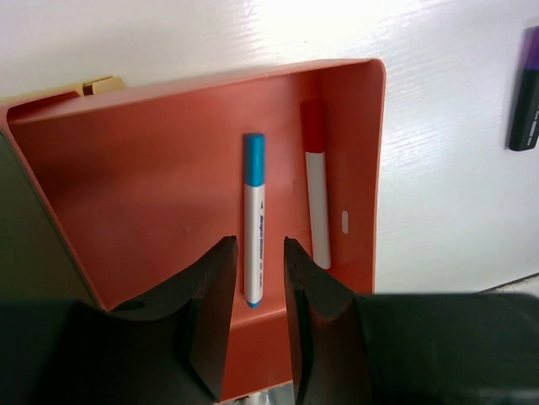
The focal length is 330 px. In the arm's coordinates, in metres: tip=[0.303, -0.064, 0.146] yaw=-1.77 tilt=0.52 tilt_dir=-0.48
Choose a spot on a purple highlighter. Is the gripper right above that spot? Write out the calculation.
Purple highlighter: at (525, 131)
Where the gripper would land: (246, 198)
Error right in the picture: about 0.261 m
Error up in the picture: about 0.023 m
Picture right, in the arm's axes = (cos(yaw), sin(yaw)) = (cos(-1.77), sin(-1.77)) = (-0.198, -0.980)
Picture up, in the arm's axes = (-sin(yaw), cos(yaw)) = (0.980, -0.198)
Move = error right * picture right + error up * picture up = 0.261 * (-0.198, -0.980) + 0.023 * (0.980, -0.198) = (-0.029, -0.260) m
Goal = tip + move = (0.303, -0.064) + (-0.029, -0.260) = (0.274, -0.324) m
Length of the move = sqrt((-0.029)^2 + (-0.260)^2) = 0.262 m
Lined up (within 0.02 m)? 0.262 >= 0.02, so no
